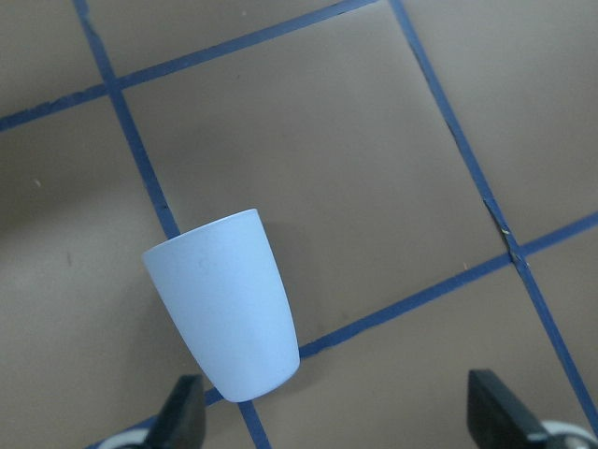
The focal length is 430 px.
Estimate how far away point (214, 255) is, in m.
0.246
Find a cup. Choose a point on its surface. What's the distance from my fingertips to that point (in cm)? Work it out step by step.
Where the fingertips would meet: pixel (333, 382), depth ~ 16.0 cm
Cup: pixel (215, 275), depth ~ 24.6 cm
Forward = object depth - fingertip depth = 24.6 - 16.0 = 8.6 cm
Right of the fingertips ~ -6.0 cm
Down from the fingertips ~ -3.0 cm
Distance = sqrt(forward**2 + right**2 + down**2) = sqrt(8.6**2 + (-6.0)**2 + (-3.0)**2) = 10.9 cm
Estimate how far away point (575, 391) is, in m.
0.338
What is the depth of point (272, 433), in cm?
30.8
